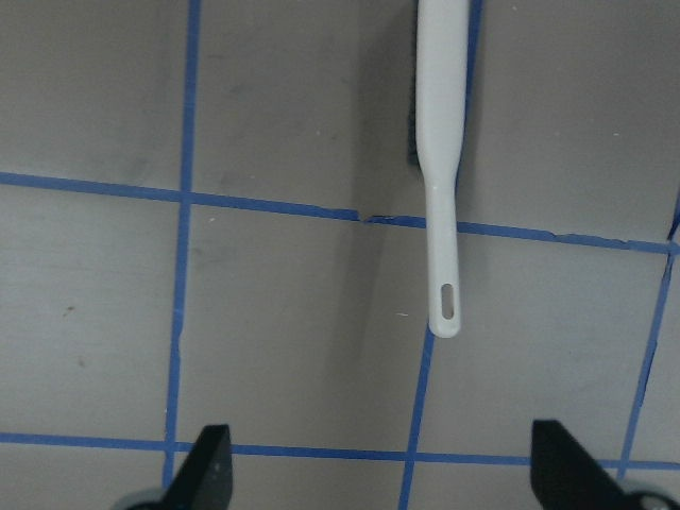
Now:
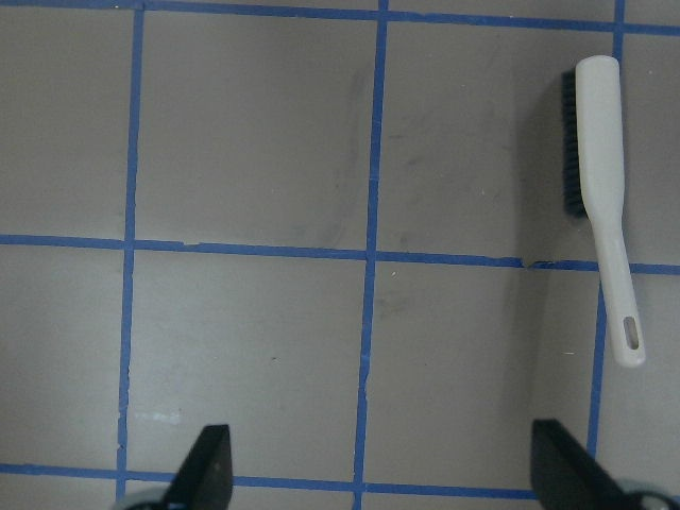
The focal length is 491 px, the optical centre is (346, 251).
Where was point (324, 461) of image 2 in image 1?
[131, 420]
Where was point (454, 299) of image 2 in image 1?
[280, 251]
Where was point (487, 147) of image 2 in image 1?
[325, 79]
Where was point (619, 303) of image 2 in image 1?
[440, 269]
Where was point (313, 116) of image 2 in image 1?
[115, 21]
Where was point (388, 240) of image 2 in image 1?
[206, 180]
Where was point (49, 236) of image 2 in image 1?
out of view
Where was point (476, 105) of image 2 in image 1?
[315, 27]
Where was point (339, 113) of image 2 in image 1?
[147, 20]
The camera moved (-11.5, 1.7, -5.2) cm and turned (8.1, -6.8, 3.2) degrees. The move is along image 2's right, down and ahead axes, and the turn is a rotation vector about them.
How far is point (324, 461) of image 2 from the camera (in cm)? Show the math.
In image 1: (131, 420)
Lens distortion: small
Without the rotation = (131, 420) rotated by (-8.1, 6.8, -3.2) degrees = (198, 503)
Parallax in x = 198 - 324 = -126 px
Pixels from centre = 198 - 346 = -148 px
Depth = (focal length × move right - pixels from centre × move ahead) / parallax = (491 × (-11.5) - (-148) × (-5.2)) / (-126) = (-5646.5 - 769.6) / (-126) = -6416.1 / (-126) = 50.9 cm
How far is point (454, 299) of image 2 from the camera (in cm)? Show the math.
In image 1: (280, 251)
Lens distortion: small
Without the rotation = (280, 251) rotated by (-8.1, 6.8, -3.2) degrees = (340, 323)
Parallax in x = 340 - 454 = -114 px
Pixels from centre = 340 - 346 = -6 px
Depth = (focal length × move right - pixels from centre × move ahead) / parallax = (491 × (-11.5) - (-6) × (-5.2)) / (-114) = (-5646.5 - 31.2) / (-114) = -5677.7 / (-114) = 49.8 cm
